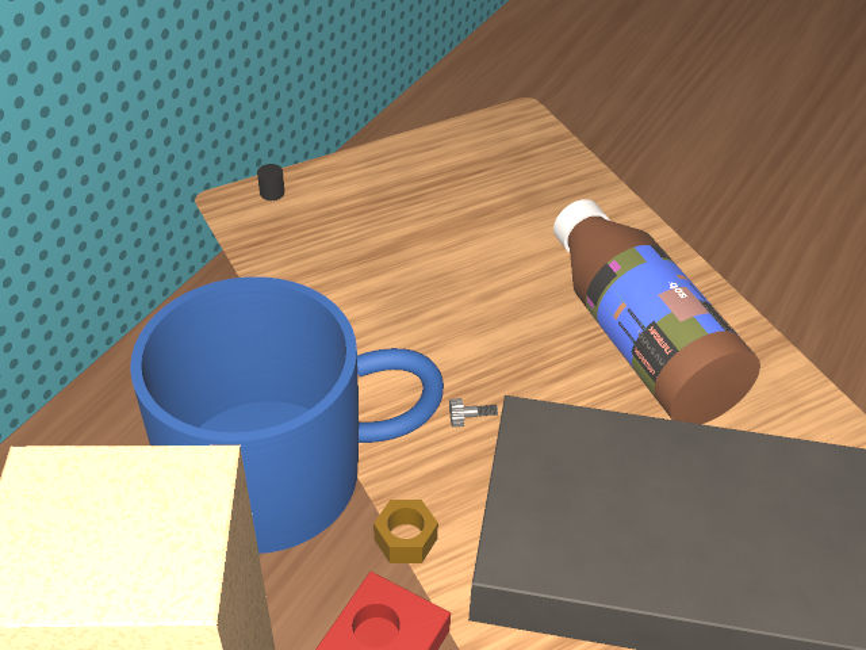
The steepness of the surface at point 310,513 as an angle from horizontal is 88 degrees.
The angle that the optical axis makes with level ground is 46 degrees.
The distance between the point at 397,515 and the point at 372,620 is 5 centimetres.
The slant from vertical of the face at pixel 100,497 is 90 degrees.
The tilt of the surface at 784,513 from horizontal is 0 degrees.
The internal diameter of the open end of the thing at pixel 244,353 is 9 centimetres.
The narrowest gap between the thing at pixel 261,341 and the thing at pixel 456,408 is 2 centimetres.
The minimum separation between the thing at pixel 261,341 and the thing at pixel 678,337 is 11 centimetres.
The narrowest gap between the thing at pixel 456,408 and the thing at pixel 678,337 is 7 centimetres.
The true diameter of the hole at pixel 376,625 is 2 centimetres.
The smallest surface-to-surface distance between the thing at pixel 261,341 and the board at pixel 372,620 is 4 centimetres.
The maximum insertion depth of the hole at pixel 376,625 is 1 centimetre.
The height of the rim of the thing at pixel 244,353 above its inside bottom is 8 centimetres.
